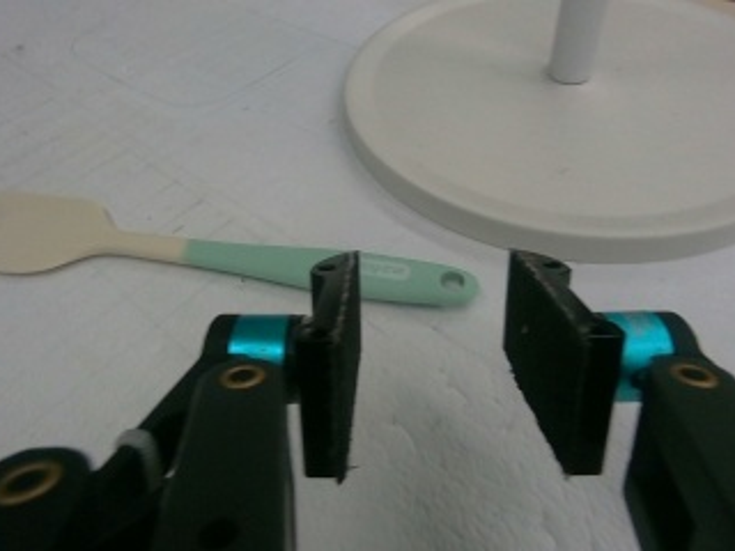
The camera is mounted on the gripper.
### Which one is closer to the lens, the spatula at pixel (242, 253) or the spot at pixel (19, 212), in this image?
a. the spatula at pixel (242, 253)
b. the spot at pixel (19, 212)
a

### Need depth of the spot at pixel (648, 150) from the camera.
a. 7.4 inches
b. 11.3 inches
a

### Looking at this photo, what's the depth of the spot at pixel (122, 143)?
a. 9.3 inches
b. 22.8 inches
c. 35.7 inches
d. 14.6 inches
a

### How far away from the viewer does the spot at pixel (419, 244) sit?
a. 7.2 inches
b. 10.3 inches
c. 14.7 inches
a

